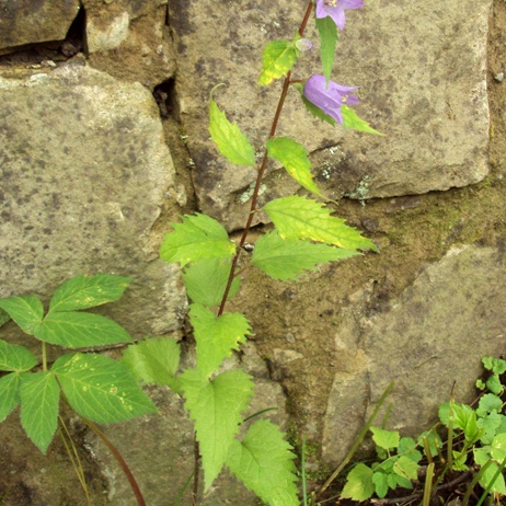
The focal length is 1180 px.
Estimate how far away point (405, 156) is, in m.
1.25
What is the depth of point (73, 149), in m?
1.10
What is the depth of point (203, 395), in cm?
106.9
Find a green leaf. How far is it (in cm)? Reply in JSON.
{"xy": [268, 471], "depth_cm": 110.8}
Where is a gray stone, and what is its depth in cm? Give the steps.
Position in the image: (372, 55)
Endpoints: (177, 68), (484, 66)
Size in the image = sqrt((484 - 177)**2 + (68 - 66)**2) = 307 px
True size ~ 31.6 cm
Distance = focal length * true size / size in the image = 1180 * 31.6 / 307 = 121.5 cm
